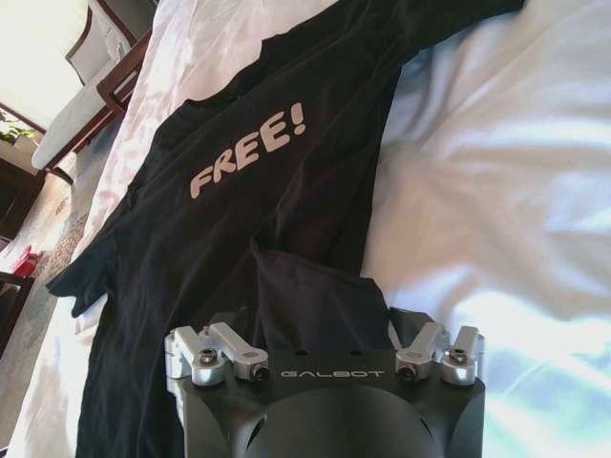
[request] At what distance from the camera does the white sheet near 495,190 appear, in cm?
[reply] 24.3 cm.
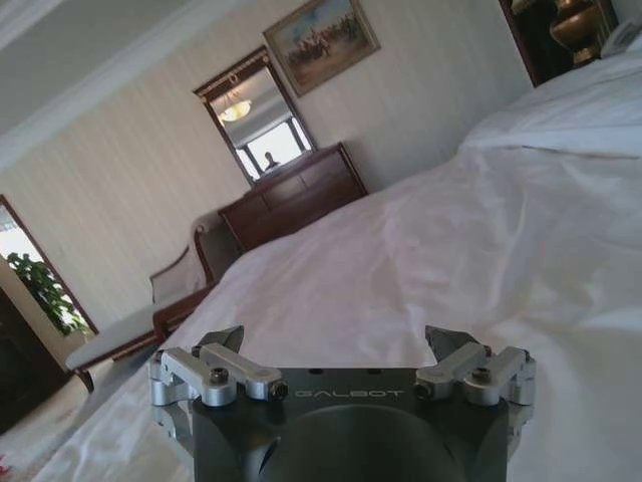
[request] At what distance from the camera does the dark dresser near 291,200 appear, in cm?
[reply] 315.9 cm.
